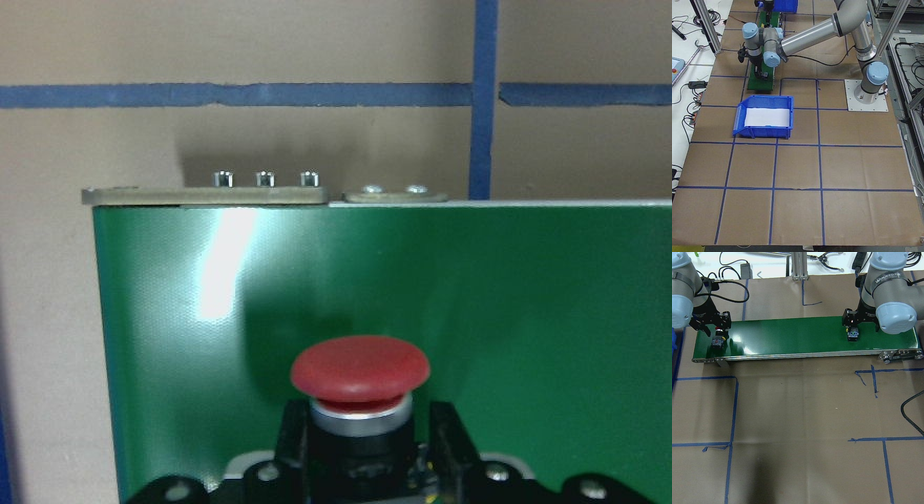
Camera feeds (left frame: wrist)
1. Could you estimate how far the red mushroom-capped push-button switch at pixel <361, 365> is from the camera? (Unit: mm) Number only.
139
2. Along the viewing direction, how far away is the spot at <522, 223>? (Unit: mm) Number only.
161
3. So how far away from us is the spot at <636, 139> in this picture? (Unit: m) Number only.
0.22
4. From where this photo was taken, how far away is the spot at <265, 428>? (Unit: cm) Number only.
17
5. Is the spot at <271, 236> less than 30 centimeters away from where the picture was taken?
yes
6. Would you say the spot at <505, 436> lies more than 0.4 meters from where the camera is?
no
